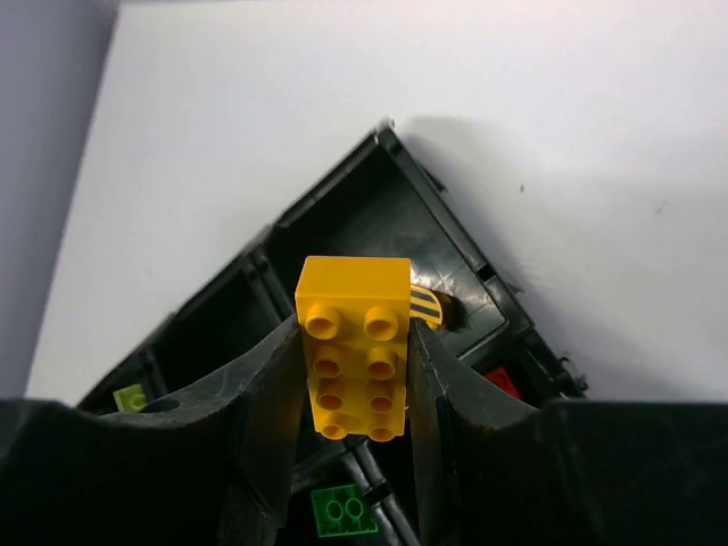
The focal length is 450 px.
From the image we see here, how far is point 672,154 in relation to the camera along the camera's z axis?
0.871ft

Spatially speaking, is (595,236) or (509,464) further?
(595,236)

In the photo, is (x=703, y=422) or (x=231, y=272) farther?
(x=231, y=272)

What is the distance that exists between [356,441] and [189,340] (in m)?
0.19

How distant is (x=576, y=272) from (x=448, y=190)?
10.3cm

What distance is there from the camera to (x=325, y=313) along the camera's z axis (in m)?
0.12

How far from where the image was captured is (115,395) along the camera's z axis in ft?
1.29

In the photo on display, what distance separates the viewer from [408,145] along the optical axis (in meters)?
0.34

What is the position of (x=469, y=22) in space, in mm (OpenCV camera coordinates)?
(71, -184, 328)

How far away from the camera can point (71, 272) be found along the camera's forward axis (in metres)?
0.50

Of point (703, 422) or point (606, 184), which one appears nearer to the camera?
point (703, 422)

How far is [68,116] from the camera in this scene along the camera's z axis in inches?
20.98

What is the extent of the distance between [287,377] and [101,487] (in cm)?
7.0

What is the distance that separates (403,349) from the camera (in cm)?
13.4

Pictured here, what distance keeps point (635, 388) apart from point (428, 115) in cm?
23.0

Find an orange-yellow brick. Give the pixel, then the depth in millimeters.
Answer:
(353,358), 136 millimeters

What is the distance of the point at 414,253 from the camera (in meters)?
0.33

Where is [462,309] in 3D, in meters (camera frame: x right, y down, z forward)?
(0.061, 0.027, 0.305)
